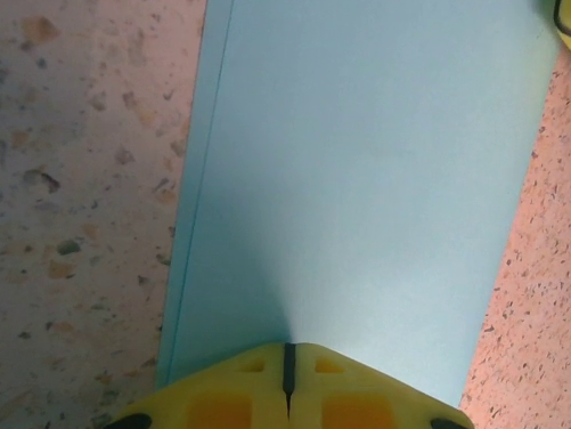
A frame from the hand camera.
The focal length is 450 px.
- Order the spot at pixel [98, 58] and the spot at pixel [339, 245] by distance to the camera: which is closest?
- The spot at pixel [98, 58].
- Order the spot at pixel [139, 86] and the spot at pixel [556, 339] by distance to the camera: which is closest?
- The spot at pixel [139, 86].
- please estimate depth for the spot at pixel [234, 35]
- 7.0 cm.
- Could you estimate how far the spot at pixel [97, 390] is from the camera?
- 7.3 cm.
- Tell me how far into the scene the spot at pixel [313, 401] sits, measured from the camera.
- 6.9 cm.
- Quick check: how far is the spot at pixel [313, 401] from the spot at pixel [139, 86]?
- 5.4 cm.
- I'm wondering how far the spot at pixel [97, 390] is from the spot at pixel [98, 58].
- 5.2 cm.
